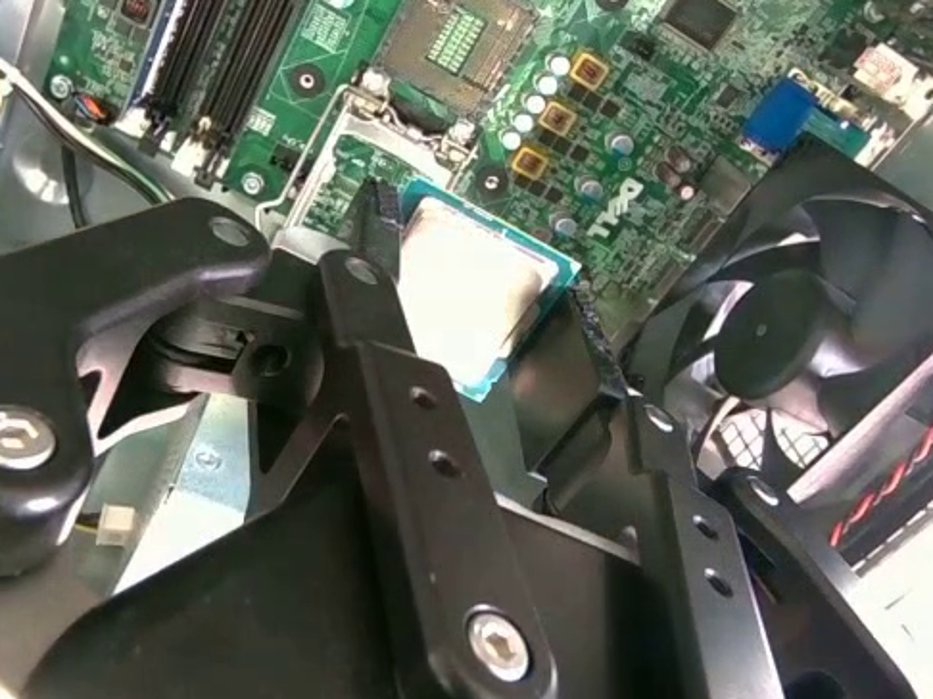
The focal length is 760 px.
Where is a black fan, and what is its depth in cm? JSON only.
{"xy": [820, 302], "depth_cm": 18.7}
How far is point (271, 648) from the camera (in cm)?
6.2
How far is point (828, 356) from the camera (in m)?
0.18
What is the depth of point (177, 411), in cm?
10.5
